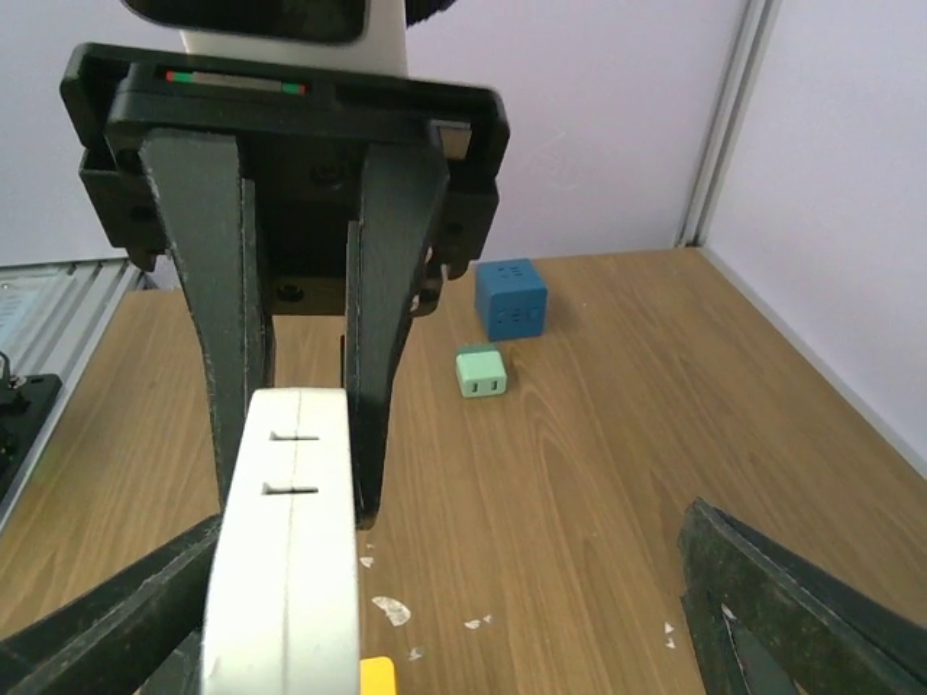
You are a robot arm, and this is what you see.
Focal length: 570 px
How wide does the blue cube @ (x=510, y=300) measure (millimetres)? ~73 millimetres.
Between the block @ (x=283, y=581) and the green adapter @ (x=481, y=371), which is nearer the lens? The block.
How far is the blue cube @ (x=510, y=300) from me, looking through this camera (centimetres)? ~55.2 centimetres.
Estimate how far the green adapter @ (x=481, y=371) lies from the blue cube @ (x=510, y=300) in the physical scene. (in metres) ~0.086 metres.
